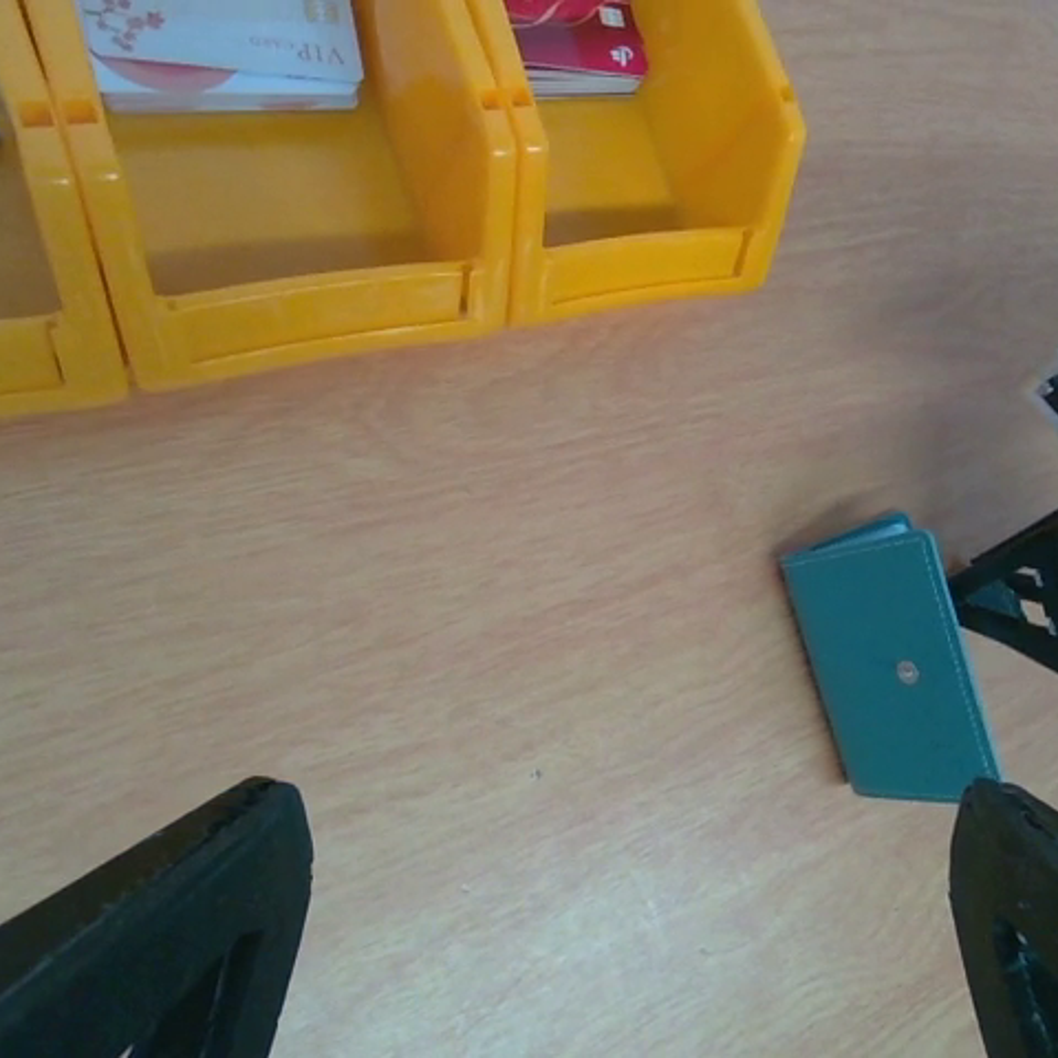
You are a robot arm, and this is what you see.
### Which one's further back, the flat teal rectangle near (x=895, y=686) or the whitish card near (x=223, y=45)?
Of the pair the flat teal rectangle near (x=895, y=686) and the whitish card near (x=223, y=45), the one farther out is the flat teal rectangle.

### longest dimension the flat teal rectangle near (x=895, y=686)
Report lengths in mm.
In the real world, the longest dimension of the flat teal rectangle near (x=895, y=686) is about 109 mm.

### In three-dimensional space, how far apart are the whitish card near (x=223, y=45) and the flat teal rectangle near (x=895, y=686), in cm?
The straight-line distance between the whitish card near (x=223, y=45) and the flat teal rectangle near (x=895, y=686) is 33.4 cm.

